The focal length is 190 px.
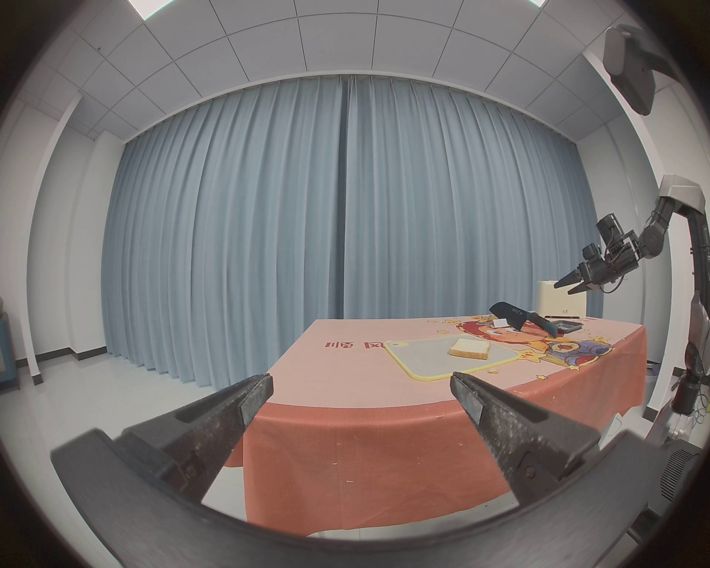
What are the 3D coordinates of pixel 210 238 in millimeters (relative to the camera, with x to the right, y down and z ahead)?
(-1113, -341, 1251)

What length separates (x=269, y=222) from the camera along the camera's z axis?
1.26m

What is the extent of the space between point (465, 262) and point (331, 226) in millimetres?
980

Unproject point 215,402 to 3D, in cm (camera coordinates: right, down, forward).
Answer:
(-5.5, 4.8, 5.8)

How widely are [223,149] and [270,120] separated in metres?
0.48

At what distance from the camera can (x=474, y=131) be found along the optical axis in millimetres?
1261

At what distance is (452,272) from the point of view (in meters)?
1.26

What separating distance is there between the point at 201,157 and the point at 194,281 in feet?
3.71

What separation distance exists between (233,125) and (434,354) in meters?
2.23

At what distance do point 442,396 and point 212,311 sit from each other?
160.1cm

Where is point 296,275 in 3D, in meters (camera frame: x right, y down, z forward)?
(-0.385, -0.046, 1.246)

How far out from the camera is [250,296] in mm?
1265

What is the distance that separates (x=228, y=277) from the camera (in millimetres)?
1259

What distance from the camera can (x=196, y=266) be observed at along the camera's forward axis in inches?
49.27

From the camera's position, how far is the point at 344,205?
1246 millimetres

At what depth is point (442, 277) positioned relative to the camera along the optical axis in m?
1.26

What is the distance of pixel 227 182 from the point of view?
125.2 centimetres

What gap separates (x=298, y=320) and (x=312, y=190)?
0.90 metres
